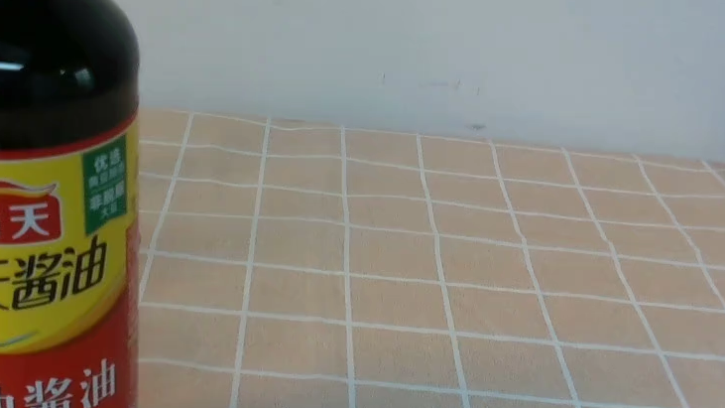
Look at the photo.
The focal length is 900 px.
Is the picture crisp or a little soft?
A little soft
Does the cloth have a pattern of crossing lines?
Yes, pale lines cross each other all over the cloth.
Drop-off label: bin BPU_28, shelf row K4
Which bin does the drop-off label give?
Bin BPU_28
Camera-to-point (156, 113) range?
Approximately 23.2 inches.
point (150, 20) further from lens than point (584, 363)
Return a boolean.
true
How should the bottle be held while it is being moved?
Upright, with a firm grip
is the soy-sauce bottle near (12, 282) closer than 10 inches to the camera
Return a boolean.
true
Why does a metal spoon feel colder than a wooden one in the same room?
Metal carries heat away from your hand faster than wood does.
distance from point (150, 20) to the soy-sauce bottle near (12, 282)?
I'd say 15.7 inches.
